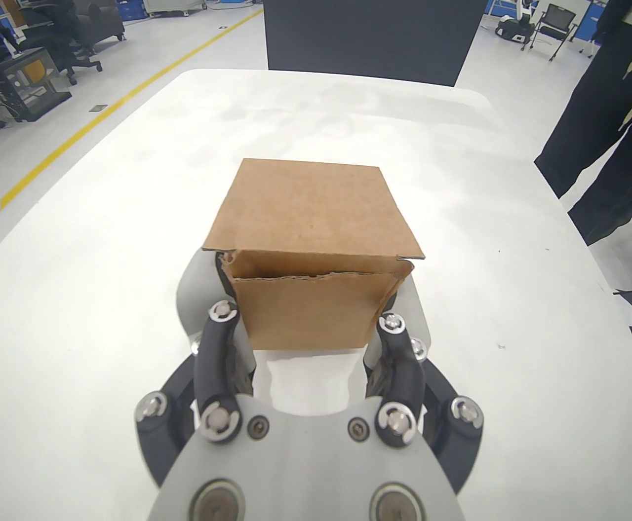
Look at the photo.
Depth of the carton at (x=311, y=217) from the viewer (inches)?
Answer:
4.0 inches from the camera.
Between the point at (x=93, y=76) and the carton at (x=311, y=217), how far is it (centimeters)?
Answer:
Looks like 360.4 centimeters.
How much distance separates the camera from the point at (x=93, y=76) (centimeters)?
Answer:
219.1 centimeters from the camera.
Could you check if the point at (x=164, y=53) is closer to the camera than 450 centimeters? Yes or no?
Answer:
yes
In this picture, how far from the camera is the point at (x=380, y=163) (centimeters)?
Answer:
That's 28.7 centimeters.
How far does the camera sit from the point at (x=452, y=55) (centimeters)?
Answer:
It's about 78.4 centimeters away.
